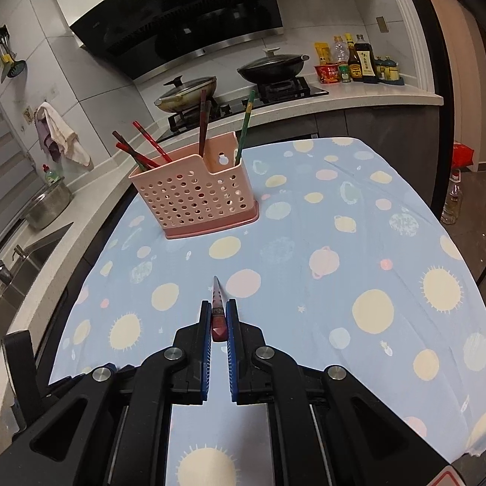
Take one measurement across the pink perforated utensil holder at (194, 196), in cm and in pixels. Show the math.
True size ≈ 15.8 cm
Edge pixels: (179, 148), (207, 233)
Apparent size = √((207 − 179)² + (233 − 148)²) = 89 px
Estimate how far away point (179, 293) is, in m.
0.33
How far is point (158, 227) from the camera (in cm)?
48.4
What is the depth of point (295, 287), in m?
0.27
